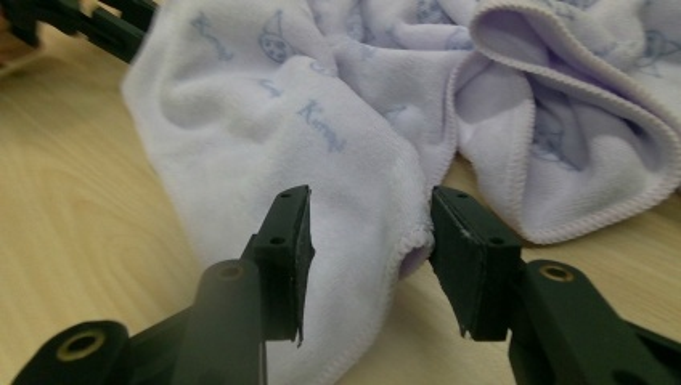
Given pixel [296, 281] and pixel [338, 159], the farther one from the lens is pixel [338, 159].
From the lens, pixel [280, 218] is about 8.3 centimetres away.
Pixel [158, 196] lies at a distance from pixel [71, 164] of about 7.2 centimetres.
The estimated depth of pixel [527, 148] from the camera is 14.8 centimetres.
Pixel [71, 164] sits 21.0 centimetres from the camera.
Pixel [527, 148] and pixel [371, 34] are 11.8 centimetres apart.
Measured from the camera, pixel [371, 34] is 21.3 centimetres away.
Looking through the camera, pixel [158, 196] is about 18.6 centimetres away.
